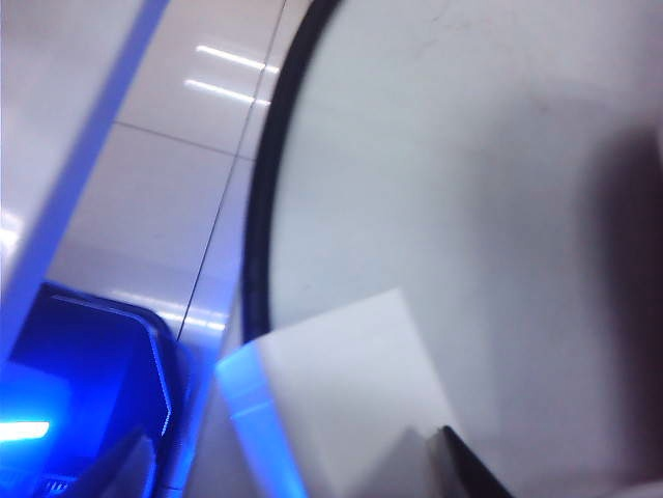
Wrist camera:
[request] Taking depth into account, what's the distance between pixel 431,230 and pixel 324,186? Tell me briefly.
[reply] Straight-line distance, pixel 431,230 to pixel 324,186: 1.4 inches.
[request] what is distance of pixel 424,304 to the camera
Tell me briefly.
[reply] The picture puts pixel 424,304 at a depth of 5.4 inches.
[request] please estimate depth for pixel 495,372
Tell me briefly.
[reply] Pixel 495,372 appears at a camera distance of 5.3 inches.
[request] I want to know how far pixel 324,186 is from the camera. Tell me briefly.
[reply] The camera is separated from pixel 324,186 by 5.6 inches.
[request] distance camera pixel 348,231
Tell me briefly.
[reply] The z-distance from the camera to pixel 348,231 is 5.5 inches.
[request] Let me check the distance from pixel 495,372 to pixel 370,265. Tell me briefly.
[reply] Pixel 495,372 and pixel 370,265 sit about 1.8 inches from each other.
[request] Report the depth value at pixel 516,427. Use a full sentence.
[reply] The estimated depth of pixel 516,427 from the camera is 5.2 inches.
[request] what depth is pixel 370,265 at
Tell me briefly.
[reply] The picture puts pixel 370,265 at a depth of 5.4 inches.
